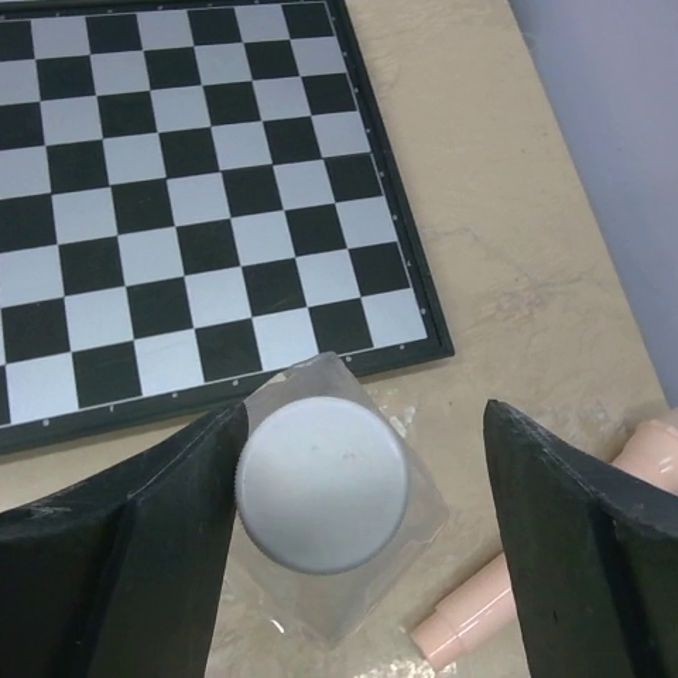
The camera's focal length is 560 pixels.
Were the photo reflected across its horizontal midline, where would the black-and-white chessboard @ [147, 184] end up, left or right?
a) left
b) right
a
Would the centre of the photo get closer to the black-and-white chessboard @ [147, 184] if the black-and-white chessboard @ [147, 184] were nudged slightly leftward?
a) yes
b) no
b
